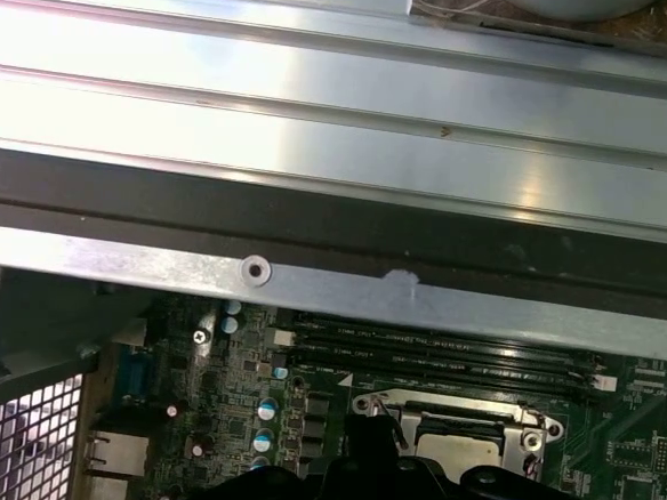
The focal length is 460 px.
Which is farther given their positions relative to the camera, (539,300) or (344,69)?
(344,69)

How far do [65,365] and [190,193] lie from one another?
134mm

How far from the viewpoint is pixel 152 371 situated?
21.7cm

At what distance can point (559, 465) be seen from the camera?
0.705ft

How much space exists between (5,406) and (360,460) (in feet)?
0.369

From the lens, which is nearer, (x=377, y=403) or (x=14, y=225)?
(x=14, y=225)

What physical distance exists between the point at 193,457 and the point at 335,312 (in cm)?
18.2

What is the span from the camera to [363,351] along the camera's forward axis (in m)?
0.217

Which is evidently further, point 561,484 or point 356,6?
point 356,6

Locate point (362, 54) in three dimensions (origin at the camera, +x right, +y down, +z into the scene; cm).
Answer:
(1.6, -10.7, 24.9)

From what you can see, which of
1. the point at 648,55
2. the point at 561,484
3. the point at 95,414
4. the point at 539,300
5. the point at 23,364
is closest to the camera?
the point at 539,300

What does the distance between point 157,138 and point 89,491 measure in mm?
173

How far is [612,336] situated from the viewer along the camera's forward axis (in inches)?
2.78

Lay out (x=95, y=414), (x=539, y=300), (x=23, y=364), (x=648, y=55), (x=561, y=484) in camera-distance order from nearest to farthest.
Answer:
(x=539, y=300) < (x=23, y=364) < (x=95, y=414) < (x=561, y=484) < (x=648, y=55)

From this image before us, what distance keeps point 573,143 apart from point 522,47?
0.060m

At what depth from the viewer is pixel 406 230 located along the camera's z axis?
70 millimetres

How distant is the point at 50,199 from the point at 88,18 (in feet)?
0.760

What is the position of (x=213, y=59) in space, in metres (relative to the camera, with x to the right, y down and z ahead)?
(-0.066, -0.104, 0.249)

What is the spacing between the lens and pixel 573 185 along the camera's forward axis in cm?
24.7

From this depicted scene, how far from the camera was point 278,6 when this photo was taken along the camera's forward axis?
0.818 ft

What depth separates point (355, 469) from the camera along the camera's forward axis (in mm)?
108

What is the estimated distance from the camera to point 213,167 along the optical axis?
9.72 inches

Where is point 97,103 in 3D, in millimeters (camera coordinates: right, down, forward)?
(-128, -80, 248)
